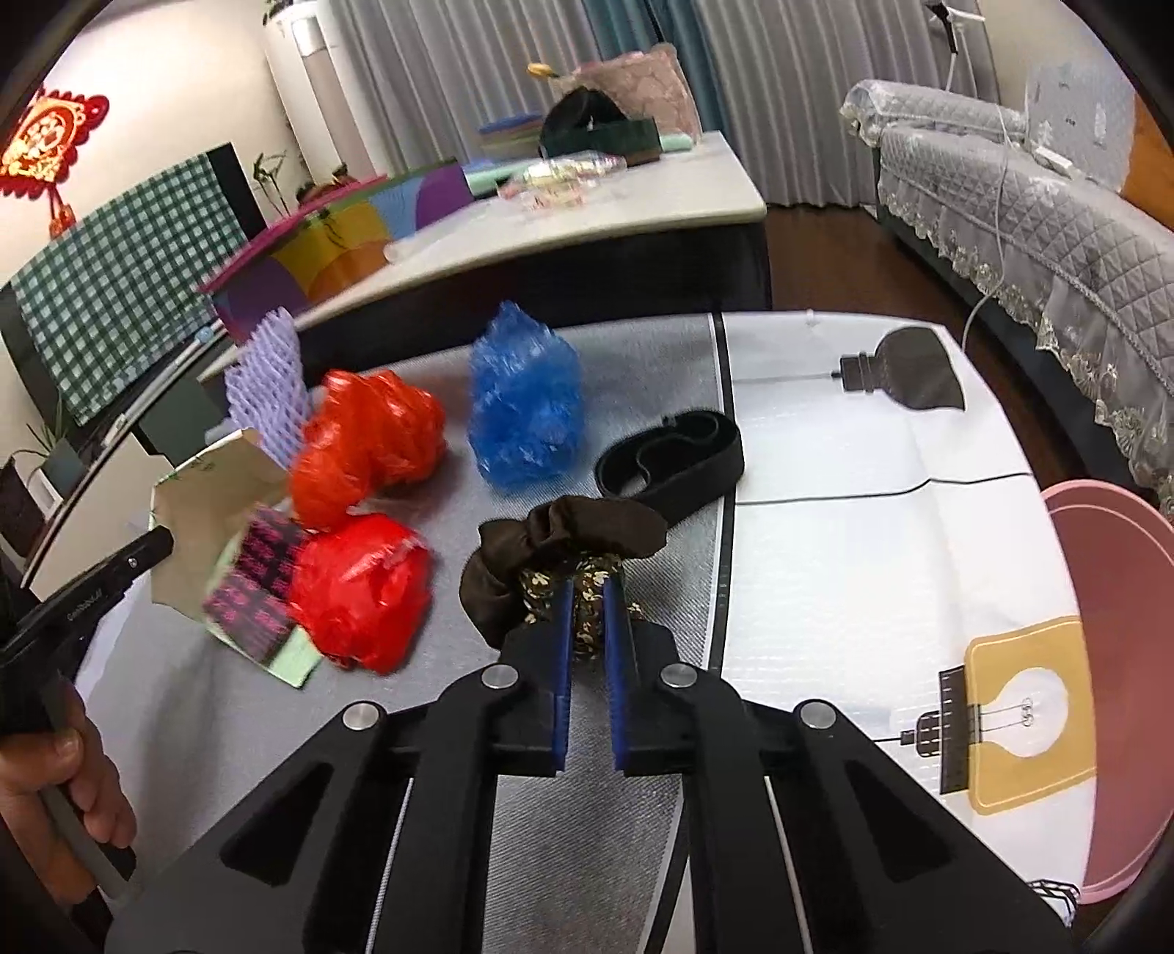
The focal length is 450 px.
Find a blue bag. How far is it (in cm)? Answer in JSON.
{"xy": [527, 382], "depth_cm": 19.3}
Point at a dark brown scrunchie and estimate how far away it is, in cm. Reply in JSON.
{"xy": [569, 528], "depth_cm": 13.0}
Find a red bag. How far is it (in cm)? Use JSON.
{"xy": [360, 597], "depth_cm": 16.6}
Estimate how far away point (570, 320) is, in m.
0.24
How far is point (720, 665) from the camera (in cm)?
13.6
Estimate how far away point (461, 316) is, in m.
0.25
